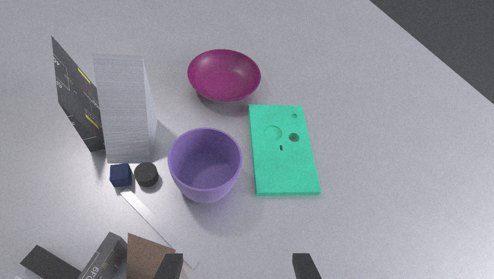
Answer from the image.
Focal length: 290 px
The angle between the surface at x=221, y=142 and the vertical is 6 degrees.
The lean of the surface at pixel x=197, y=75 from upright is 51 degrees.
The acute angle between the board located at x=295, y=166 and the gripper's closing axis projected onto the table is 87 degrees.
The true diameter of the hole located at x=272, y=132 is 3.5cm.
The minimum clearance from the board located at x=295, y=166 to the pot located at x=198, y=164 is 3.2cm.
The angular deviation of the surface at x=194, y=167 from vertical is 90 degrees.
